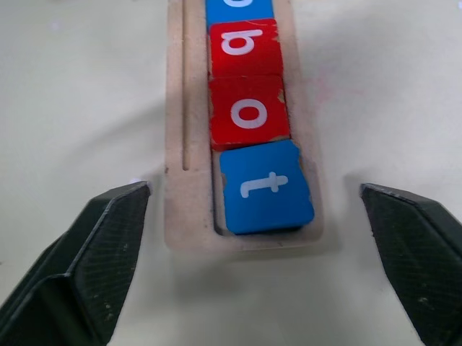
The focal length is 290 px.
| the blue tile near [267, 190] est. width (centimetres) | 3 |
